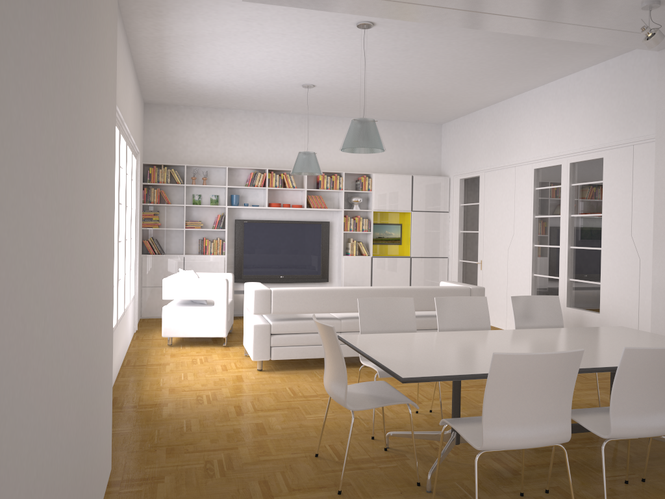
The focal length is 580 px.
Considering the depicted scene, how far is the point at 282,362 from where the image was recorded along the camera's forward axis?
20.7ft

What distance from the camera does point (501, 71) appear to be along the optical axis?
727 cm

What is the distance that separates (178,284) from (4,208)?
5899 mm

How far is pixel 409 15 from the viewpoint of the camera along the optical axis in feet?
16.3

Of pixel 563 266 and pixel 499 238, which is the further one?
pixel 499 238

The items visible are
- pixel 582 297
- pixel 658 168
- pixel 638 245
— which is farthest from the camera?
pixel 582 297

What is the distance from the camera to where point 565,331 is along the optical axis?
4401mm

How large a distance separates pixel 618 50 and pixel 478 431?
17.1 feet

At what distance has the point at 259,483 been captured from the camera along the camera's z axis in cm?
330

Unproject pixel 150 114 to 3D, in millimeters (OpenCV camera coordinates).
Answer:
(-3011, -2039, 9517)

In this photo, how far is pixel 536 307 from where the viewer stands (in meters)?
4.95

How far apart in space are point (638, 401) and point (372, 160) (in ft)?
26.4

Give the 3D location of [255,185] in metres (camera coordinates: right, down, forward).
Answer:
(-1.29, -0.87, 9.68)

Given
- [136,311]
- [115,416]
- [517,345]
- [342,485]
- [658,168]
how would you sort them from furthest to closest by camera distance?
[136,311] → [658,168] → [115,416] → [517,345] → [342,485]

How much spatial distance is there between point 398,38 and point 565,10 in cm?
180

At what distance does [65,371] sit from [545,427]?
2088 mm

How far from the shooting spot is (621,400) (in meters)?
2.83

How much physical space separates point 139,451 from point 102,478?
73cm

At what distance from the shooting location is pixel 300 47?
6.46 meters

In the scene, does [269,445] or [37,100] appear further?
[269,445]

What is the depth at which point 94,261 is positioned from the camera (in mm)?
2608

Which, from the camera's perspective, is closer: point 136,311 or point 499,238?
point 136,311

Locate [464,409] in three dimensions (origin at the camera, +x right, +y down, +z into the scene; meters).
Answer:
(1.09, 1.42, 4.77)
